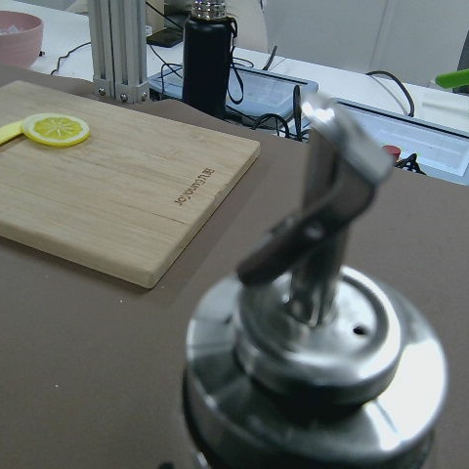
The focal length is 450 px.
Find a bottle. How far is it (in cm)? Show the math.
Position in the image: (209, 29)
Edges: (184, 54), (230, 60)
Size in pixels = √((230 - 184)² + (60 - 54)²) = 46 px
Actual size ≈ 6.9 cm
Depth = focal length · actual size / size in pixels = 450 · 6.9 / 46 = 67.5 cm
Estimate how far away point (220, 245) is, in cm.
37.2
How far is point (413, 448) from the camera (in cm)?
14.7
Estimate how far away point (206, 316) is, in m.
0.17
